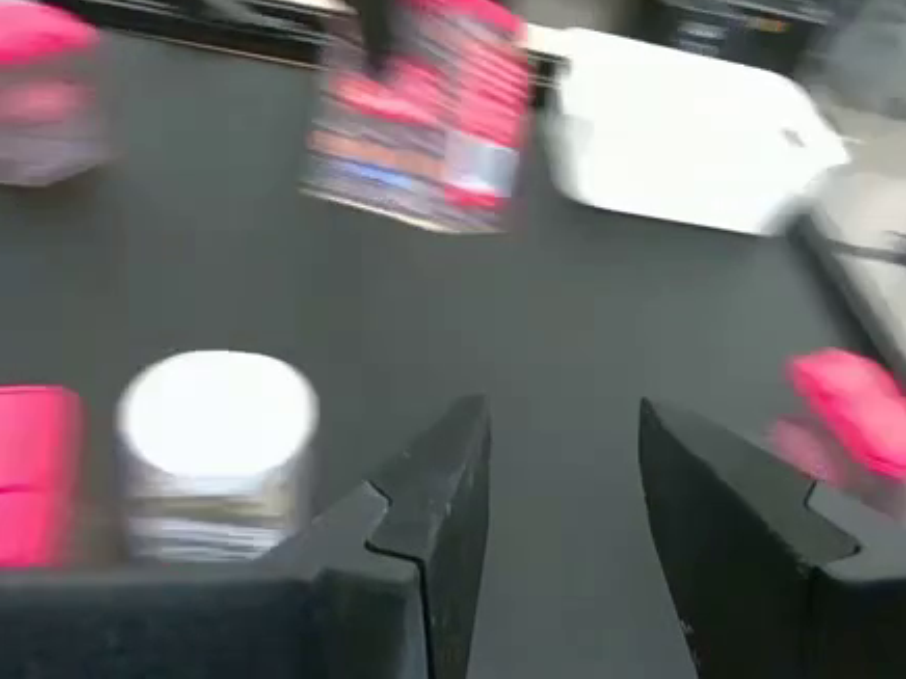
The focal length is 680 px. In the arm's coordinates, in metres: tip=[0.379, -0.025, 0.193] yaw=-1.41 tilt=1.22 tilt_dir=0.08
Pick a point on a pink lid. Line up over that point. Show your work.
Pink lid: at (11, 32)
Spot straight below the gripper: below the image
Error right in the image ≈ -0.249 m
Error up in the image ≈ 0.287 m
Image right, in the arm's axes = (cos(yaw), sin(yaw)) = (cos(-1.41), sin(-1.41)) = (0.160, -0.987)
Image up, in the arm's axes = (-sin(yaw), cos(yaw)) = (0.987, 0.160)
Move = error right × image right + error up × image up = -0.249 × (0.160, -0.987) + 0.287 × (0.987, 0.160) = (0.243, 0.292) m
New position = tip + move = (0.379, -0.025) + (0.243, 0.292) = (0.622, 0.267) m
Length of the move = √(0.243² + 0.292²) = 0.380 m
Lined up to begin with (within 0.02 m)? 0.380 ≥ 0.02, so no
